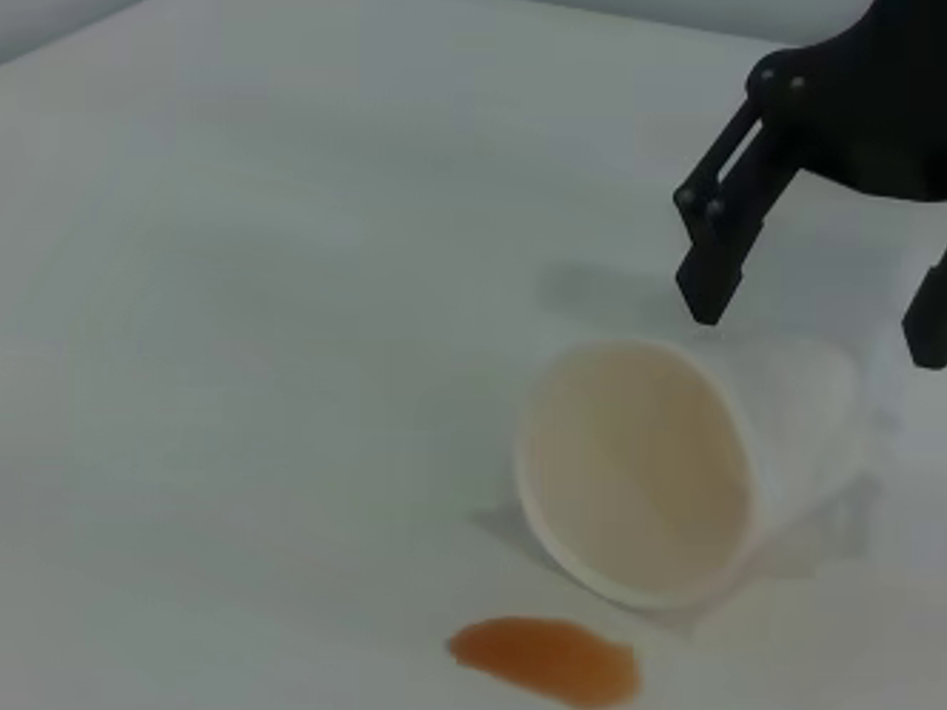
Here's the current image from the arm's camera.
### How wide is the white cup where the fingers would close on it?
2.6 inches

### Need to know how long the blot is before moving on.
1.7 inches

